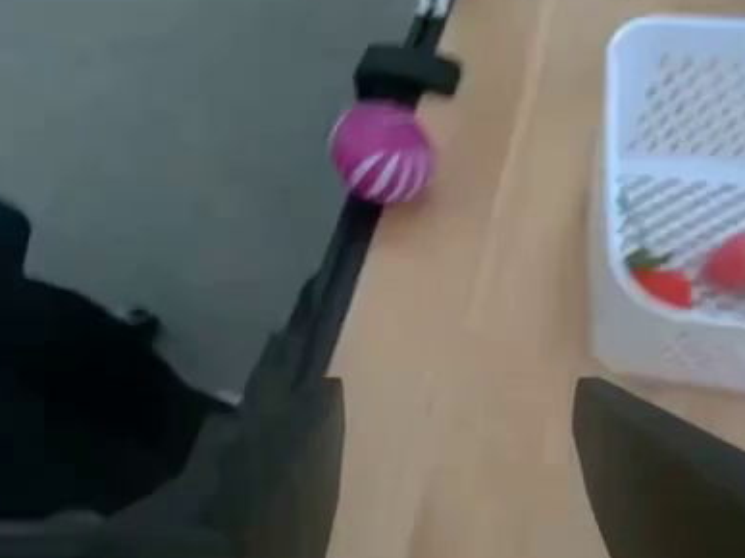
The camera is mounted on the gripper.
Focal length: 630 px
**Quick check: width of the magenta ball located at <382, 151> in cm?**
For the magenta ball located at <382, 151>, the width is 4.7 cm.

